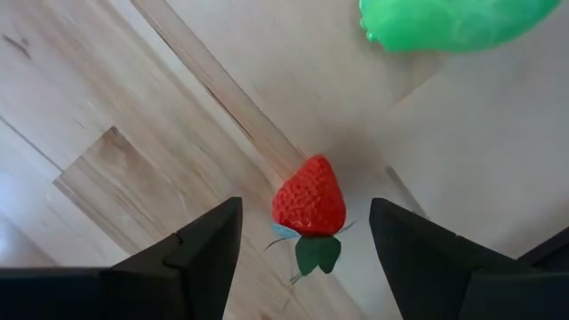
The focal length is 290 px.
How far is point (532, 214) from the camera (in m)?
0.143
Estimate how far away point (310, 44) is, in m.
0.124
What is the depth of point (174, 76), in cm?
12.6
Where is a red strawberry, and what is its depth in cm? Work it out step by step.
Location: (308, 205)
Edge pixels: (290, 179), (339, 229)
Span in the image = sqrt((339 - 290)^2 + (229 - 179)^2) = 70 px
Physical span: about 2.8 cm
Distance = focal length * physical span / span in the image = 290 * 2.8 / 70 = 11.6 cm
